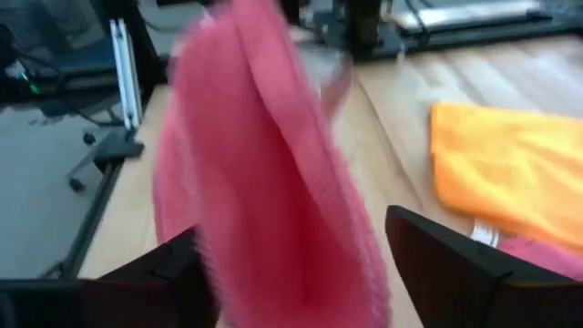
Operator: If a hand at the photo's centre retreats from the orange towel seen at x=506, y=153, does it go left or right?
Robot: left
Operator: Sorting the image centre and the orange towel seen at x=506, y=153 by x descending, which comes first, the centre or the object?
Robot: the object
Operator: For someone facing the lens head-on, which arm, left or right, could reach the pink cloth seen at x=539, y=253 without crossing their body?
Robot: left
